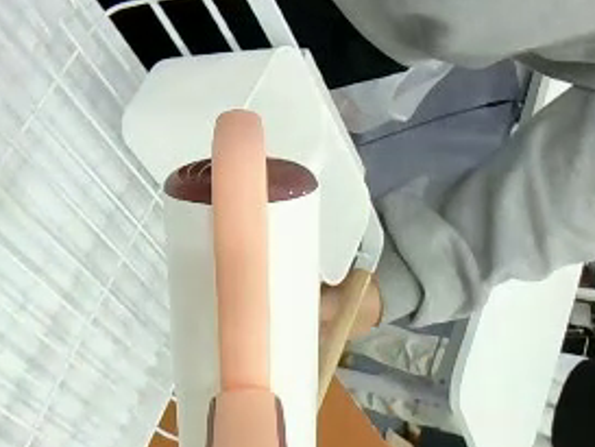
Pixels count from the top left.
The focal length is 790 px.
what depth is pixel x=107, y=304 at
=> About 52.4 centimetres from the camera.
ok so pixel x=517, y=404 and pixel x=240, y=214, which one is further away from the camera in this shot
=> The more distant is pixel x=517, y=404.
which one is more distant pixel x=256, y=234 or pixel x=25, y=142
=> My answer is pixel x=25, y=142.
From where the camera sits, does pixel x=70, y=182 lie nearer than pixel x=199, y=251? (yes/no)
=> No.
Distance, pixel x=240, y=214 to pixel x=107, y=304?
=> I'd say 38.5 centimetres.
